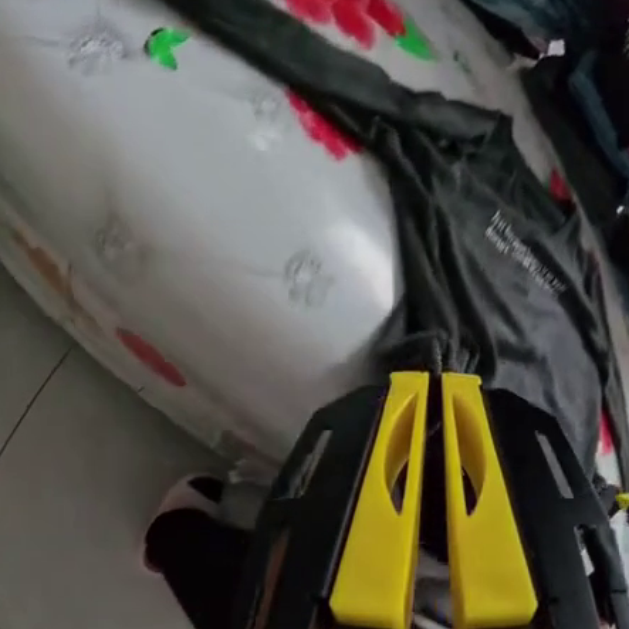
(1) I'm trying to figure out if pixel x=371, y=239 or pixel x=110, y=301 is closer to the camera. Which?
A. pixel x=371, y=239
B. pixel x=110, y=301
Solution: B. pixel x=110, y=301
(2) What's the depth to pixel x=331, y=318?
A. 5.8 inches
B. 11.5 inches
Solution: B. 11.5 inches
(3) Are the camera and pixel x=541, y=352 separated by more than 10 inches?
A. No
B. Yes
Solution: B. Yes
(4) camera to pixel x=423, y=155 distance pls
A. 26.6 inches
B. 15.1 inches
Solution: B. 15.1 inches
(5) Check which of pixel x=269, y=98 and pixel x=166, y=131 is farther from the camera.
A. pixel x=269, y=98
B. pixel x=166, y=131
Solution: A. pixel x=269, y=98
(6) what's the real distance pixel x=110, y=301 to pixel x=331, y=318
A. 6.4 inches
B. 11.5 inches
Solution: A. 6.4 inches
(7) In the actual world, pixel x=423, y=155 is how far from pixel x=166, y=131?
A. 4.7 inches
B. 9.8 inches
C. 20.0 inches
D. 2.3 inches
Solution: B. 9.8 inches
